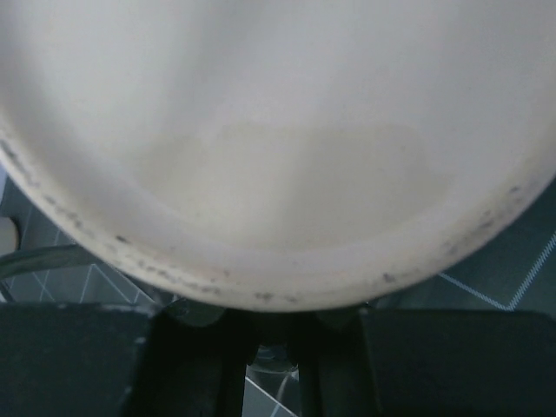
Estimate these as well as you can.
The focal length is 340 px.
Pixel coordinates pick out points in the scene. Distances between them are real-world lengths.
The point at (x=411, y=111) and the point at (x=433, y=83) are one centimetre apart.
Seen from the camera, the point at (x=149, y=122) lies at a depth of nine centimetres.
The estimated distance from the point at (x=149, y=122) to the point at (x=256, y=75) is three centimetres.
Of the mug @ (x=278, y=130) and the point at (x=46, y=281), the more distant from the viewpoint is the point at (x=46, y=281).
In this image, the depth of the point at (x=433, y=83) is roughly nine centimetres.
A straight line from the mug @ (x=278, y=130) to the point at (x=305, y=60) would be two centimetres long.
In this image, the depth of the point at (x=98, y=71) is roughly nine centimetres.
